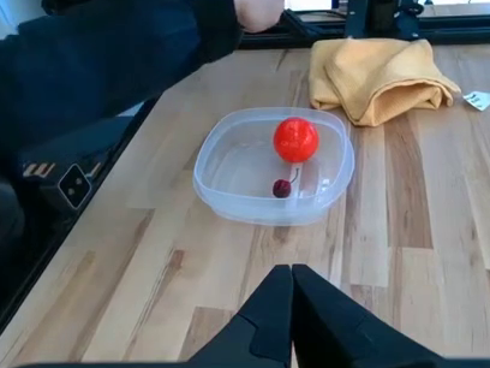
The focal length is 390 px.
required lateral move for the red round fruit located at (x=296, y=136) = right
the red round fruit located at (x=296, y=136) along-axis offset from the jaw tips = 36 cm
